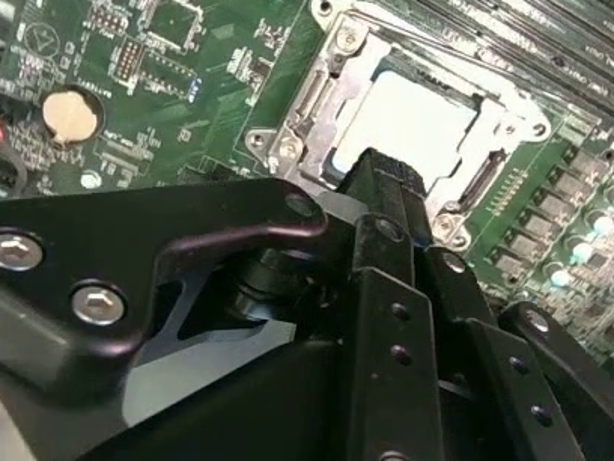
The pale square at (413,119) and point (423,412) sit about 16.0 cm from each other.
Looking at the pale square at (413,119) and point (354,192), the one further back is the pale square at (413,119).
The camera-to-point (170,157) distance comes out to 24.2 cm.
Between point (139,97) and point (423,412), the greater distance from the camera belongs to point (139,97).
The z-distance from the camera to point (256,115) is 23.2 cm.
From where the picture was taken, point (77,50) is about 22.4 cm away.
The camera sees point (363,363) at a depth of 8.0 cm.
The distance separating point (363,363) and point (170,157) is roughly 18.0 cm.
